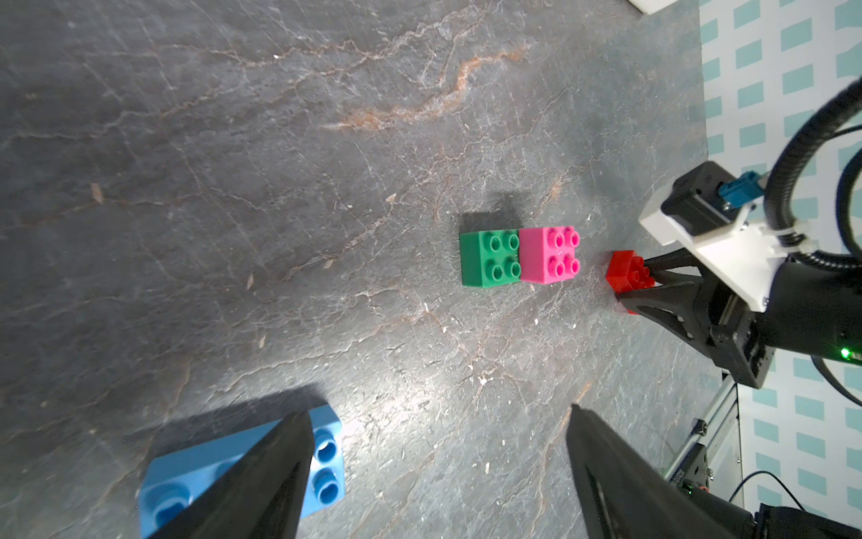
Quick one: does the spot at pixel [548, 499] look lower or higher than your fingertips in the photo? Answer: Lower.
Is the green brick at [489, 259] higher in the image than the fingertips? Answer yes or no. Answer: Yes.
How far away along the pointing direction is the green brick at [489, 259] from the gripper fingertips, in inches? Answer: 3.9
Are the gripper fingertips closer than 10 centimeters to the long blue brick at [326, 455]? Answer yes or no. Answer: Yes.
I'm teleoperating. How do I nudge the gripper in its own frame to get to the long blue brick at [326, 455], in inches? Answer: 1.8 left, 1.3 down and 0.6 forward
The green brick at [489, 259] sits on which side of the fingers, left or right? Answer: right
